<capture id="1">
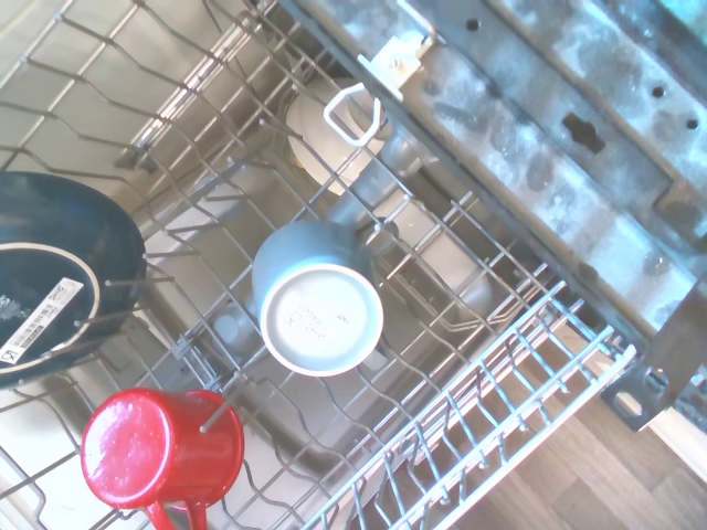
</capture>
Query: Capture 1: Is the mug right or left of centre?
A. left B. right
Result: A. left
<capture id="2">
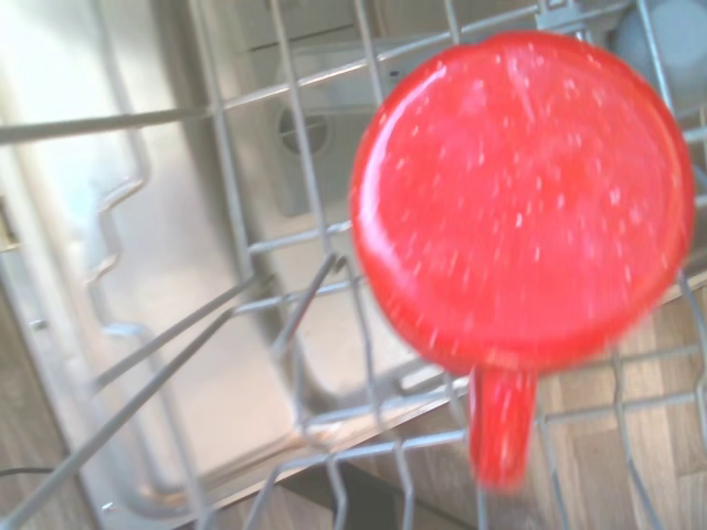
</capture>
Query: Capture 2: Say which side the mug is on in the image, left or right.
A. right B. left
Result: A. right
